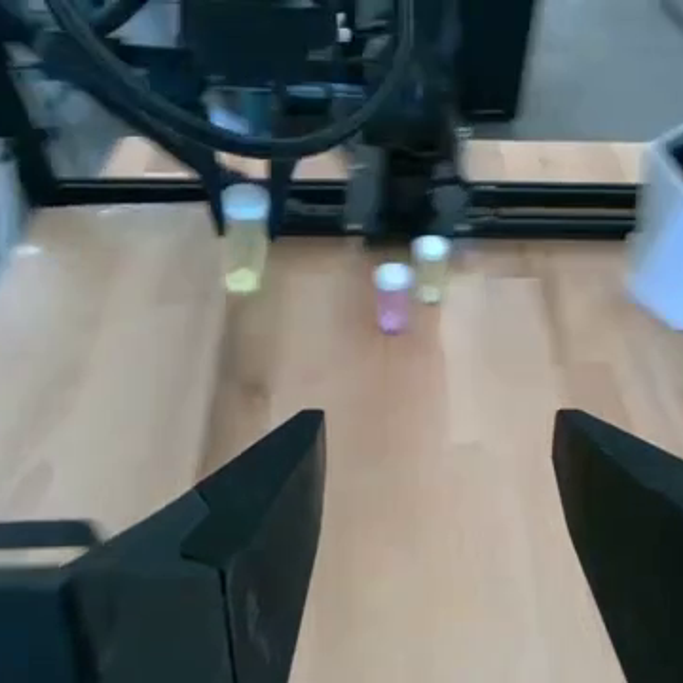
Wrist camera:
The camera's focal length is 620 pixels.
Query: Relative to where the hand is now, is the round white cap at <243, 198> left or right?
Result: I'd say left.
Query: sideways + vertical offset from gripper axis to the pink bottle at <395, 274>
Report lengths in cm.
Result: Shift 1 cm to the left and 7 cm down.
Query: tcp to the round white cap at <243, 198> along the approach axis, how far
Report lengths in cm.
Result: 24 cm.
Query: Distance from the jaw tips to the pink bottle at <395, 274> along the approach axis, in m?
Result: Still 0.40 m.
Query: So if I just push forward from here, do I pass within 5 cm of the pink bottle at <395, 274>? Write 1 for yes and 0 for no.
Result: 0
